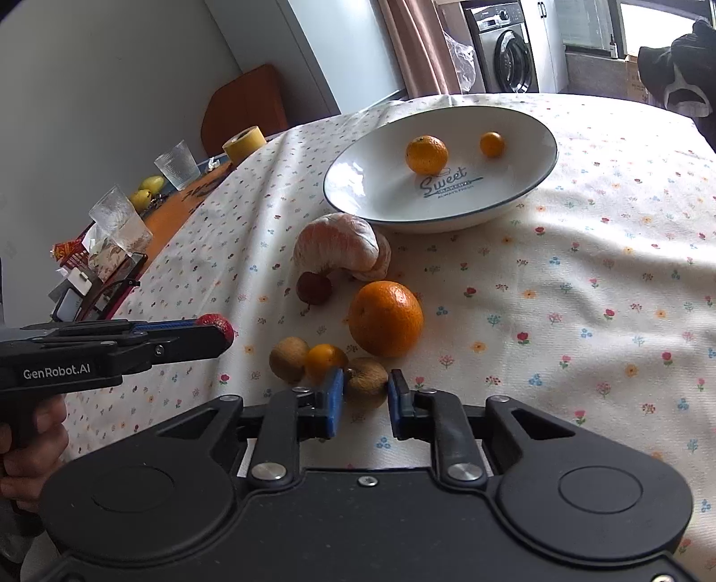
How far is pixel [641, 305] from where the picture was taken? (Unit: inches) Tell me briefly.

About 5.9 inches.

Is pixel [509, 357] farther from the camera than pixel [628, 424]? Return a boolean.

True

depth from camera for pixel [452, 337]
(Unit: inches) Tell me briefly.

Roughly 7.5 inches.

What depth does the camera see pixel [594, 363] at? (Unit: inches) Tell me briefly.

5.7 inches from the camera.

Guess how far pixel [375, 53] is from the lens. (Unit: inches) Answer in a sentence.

The camera is 38.0 inches from pixel [375, 53].

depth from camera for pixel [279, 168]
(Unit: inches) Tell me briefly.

Approximately 17.2 inches.

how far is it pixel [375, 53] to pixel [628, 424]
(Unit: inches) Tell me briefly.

approx 49.7 inches

